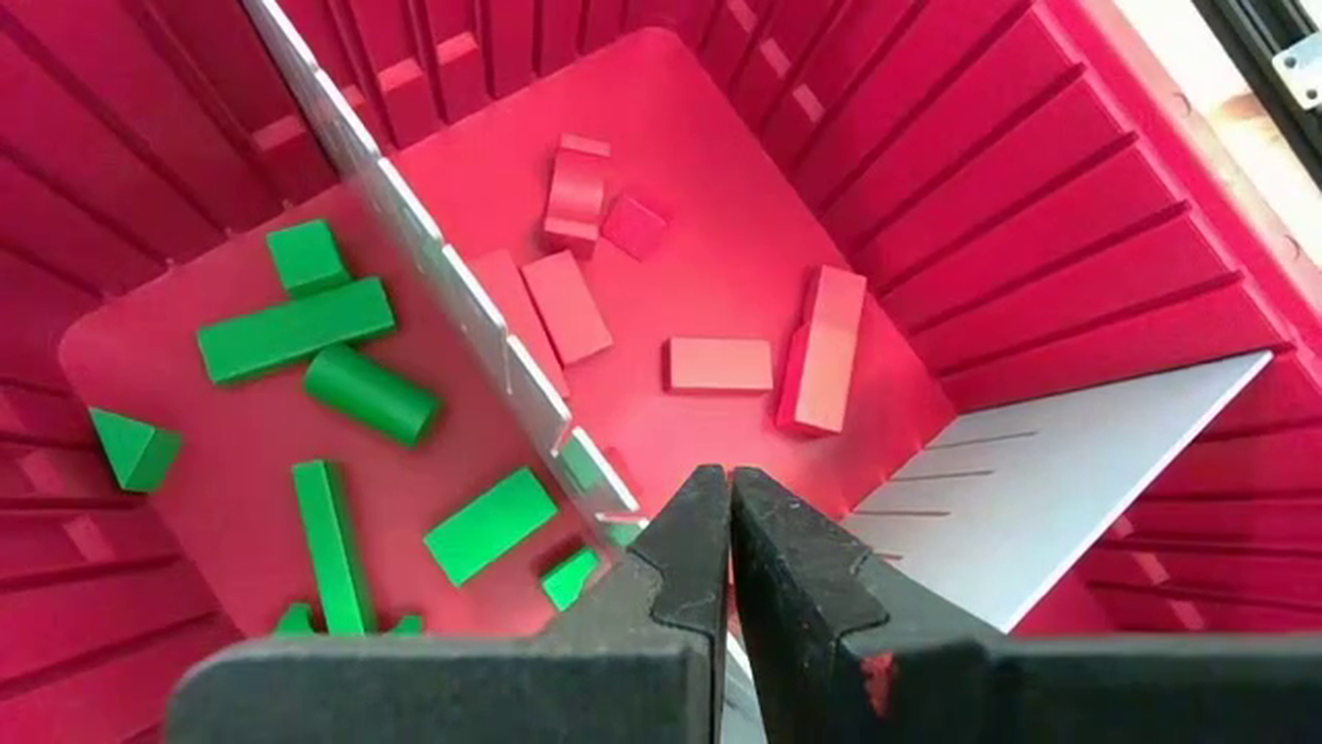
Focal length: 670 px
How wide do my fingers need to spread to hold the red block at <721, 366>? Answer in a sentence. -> I'd say 3.0 cm.
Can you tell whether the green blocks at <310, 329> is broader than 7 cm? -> No
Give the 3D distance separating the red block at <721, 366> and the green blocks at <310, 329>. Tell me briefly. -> ~22.1 cm
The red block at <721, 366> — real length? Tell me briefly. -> around 6.0 cm
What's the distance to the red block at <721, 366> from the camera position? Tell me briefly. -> 38.7 cm from the camera.
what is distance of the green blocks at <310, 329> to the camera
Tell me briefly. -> 34.5 cm, roughly.
